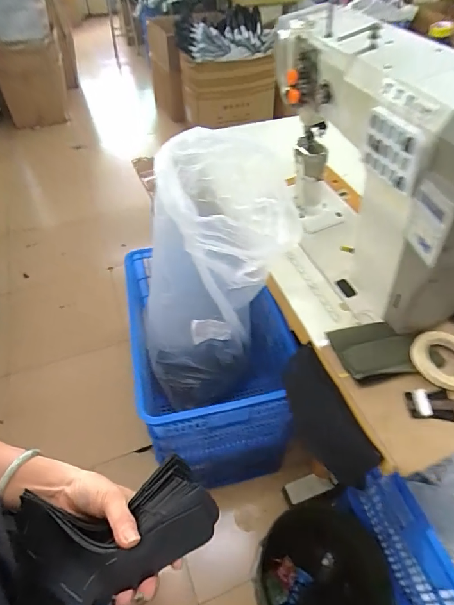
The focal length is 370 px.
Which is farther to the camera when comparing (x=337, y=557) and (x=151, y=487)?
(x=337, y=557)

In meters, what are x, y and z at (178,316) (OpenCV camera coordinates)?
(-0.122, 0.035, 0.931)

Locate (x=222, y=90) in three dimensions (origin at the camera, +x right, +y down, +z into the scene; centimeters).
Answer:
(-3.3, -146.9, 256.0)

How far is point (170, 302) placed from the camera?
2.961ft

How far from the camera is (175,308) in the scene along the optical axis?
915 mm

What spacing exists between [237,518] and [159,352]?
605 mm

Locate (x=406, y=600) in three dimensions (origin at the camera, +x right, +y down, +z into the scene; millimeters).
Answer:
(388, 645, 802)

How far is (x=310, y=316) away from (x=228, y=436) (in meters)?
0.415

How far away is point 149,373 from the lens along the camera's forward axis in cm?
105.1

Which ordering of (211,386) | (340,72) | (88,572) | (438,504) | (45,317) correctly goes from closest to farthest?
(88,572) < (340,72) < (438,504) < (211,386) < (45,317)

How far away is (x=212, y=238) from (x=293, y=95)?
33.4 cm

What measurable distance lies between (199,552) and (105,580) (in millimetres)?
993

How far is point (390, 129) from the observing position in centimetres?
50.1

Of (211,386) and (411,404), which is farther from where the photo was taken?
(211,386)

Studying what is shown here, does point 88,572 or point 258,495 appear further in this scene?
point 258,495

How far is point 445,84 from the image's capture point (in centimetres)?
49.9

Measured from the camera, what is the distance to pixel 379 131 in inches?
20.57

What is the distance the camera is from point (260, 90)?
2547mm

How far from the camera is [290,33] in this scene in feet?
2.247

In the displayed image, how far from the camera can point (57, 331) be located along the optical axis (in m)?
1.761

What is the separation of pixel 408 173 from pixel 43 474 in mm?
566

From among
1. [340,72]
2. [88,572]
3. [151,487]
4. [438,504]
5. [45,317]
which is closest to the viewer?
[88,572]

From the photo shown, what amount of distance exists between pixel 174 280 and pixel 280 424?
0.481 metres
